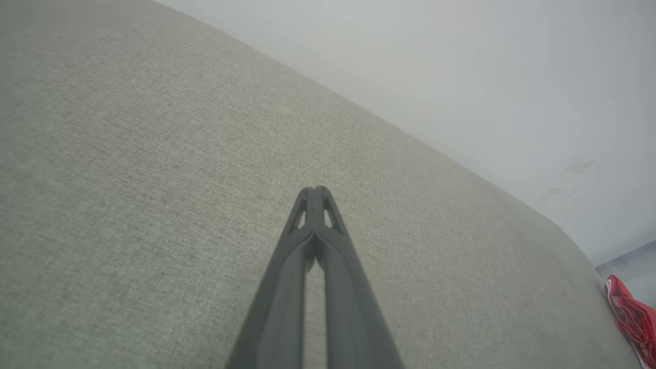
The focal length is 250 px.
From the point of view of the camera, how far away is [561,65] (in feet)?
1.802

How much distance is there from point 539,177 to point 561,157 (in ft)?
0.261

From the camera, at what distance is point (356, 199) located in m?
0.263

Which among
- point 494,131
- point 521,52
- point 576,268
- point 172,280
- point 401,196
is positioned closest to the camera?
point 172,280

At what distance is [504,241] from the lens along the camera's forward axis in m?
0.357

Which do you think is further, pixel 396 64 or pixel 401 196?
pixel 396 64

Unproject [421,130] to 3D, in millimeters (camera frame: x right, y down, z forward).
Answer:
(261, -125, 694)

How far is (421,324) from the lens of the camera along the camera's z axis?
0.683 feet

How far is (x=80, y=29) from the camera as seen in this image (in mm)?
250

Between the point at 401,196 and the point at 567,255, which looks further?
the point at 567,255

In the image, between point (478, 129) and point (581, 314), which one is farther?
point (478, 129)

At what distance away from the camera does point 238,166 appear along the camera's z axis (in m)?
0.221

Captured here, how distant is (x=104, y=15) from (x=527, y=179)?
101.5 centimetres

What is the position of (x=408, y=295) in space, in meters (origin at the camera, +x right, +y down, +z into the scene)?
(0.072, 0.107, 0.219)

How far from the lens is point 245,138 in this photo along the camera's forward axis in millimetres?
247

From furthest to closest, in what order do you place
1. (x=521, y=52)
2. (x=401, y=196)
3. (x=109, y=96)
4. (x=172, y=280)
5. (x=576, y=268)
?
(x=521, y=52) → (x=576, y=268) → (x=401, y=196) → (x=109, y=96) → (x=172, y=280)

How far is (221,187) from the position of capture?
0.199m

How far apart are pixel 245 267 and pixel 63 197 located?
0.396ft

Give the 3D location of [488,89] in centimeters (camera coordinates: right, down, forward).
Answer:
(39.7, -21.4, 60.6)

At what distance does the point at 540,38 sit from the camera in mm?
525

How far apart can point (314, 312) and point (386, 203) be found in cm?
14.9

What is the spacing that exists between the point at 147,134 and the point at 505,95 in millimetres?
736

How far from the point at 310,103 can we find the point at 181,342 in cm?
30.9
